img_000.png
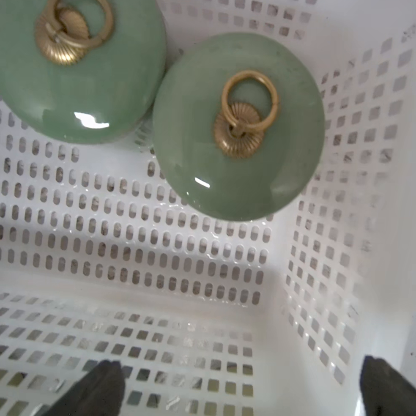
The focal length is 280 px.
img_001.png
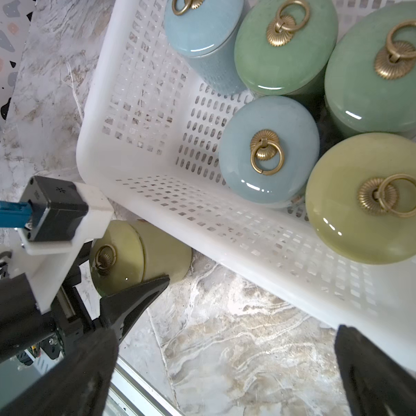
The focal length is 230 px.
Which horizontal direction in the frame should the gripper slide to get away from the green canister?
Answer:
Left.
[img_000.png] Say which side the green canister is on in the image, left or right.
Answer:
Left.
